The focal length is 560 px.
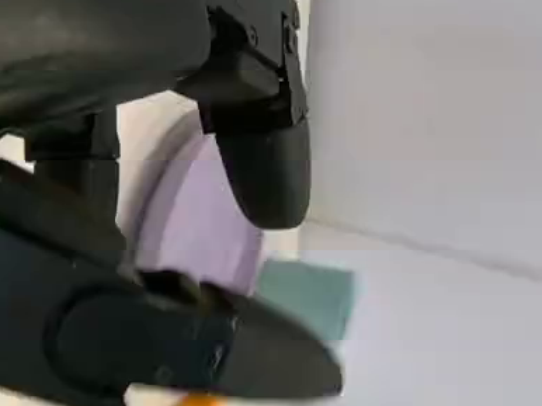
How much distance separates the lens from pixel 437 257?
715 mm

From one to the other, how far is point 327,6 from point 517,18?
0.196 meters

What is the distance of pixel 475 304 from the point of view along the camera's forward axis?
0.721 meters

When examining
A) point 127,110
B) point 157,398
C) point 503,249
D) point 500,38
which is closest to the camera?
point 127,110

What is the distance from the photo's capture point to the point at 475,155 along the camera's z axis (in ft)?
2.100

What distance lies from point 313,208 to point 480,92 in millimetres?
260

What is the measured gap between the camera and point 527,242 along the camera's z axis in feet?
2.157

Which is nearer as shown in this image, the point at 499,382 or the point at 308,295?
the point at 308,295

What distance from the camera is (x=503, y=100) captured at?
0.603 meters

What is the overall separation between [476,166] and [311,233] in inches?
9.47

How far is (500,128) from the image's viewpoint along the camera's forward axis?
2.019 feet

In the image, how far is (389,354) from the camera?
0.816 meters

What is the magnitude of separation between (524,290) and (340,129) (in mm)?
290

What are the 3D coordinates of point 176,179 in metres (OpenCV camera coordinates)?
(-0.057, -0.014, 0.328)

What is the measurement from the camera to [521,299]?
27.18 inches

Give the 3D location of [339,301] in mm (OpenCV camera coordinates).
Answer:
(71, 104, 594)

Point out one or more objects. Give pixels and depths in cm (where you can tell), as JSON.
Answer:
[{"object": "teal cup", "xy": [309, 297], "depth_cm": 60.6}, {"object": "purple plate", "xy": [184, 212]}]

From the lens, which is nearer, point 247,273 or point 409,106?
point 247,273
